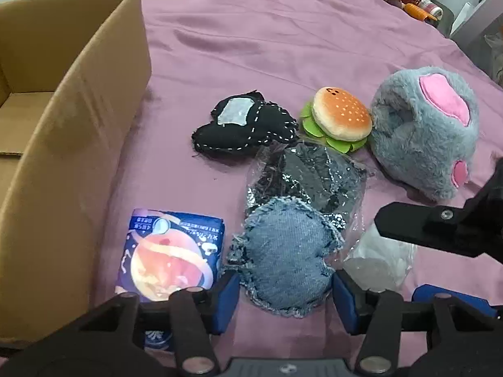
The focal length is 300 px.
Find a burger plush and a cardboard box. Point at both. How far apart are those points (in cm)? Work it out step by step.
Burger plush: at (336, 117), depth ≈ 19.4 cm
Cardboard box: at (58, 67), depth ≈ 16.2 cm
Difference in the image plane ≈ 21.0 cm
Depth difference = 19.4 - 16.2 = 3.2 cm
Straight-line distance = √(difference in the image plane² + depth difference²) = √(21.0² + 3.2²) = 21.2 cm
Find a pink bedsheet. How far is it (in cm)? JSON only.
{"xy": [237, 20], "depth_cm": 27.0}
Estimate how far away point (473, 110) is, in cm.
18.0
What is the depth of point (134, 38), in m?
0.14
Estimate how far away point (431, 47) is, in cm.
35.7
